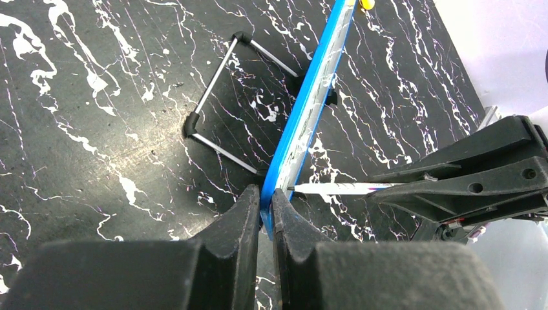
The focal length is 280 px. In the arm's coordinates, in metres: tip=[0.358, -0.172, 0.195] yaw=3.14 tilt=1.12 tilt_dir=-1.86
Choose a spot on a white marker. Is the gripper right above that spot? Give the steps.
White marker: pixel (326, 188)
Going straight down, the gripper lands at: (182, 196)
Gap right in the image ≈ 0.092 m
Gap up in the image ≈ 0.006 m
Image right, in the arm's axes = (cos(yaw), sin(yaw)) = (cos(3.14), sin(3.14)) = (-1.000, 0.002)
Image up, in the arm's axes = (-sin(yaw), cos(yaw)) = (-0.002, -1.000)
Move = gap right × image right + gap up × image up = 0.092 × (-1.000, 0.002) + 0.006 × (-0.002, -1.000) = (-0.092, -0.006) m
Target = tip + move = (0.358, -0.172) + (-0.092, -0.006) = (0.266, -0.178) m
Distance to move = √((-0.092)² + (-0.006)²) = 0.092 m
Lined up (within 0.02 m)? 0.092 ≥ 0.02, so no
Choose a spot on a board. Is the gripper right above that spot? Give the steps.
Board: pixel (293, 130)
Going straight down, the gripper lands at: (182, 196)
Gap right in the image ≈ 0.006 m
Gap up in the image ≈ 0.029 m
Image right, in the arm's axes = (cos(yaw), sin(yaw)) = (cos(3.14), sin(3.14)) = (-1.000, 0.002)
Image up, in the arm's axes = (-sin(yaw), cos(yaw)) = (-0.002, -1.000)
Move = gap right × image right + gap up × image up = 0.006 × (-1.000, 0.002) + 0.029 × (-0.002, -1.000) = (-0.006, -0.029) m
Target = tip + move = (0.358, -0.172) + (-0.006, -0.029) = (0.352, -0.201) m
Distance to move = √((-0.006)² + (-0.029)²) = 0.030 m
Lined up (within 0.02 m)? 0.030 ≥ 0.02, so no
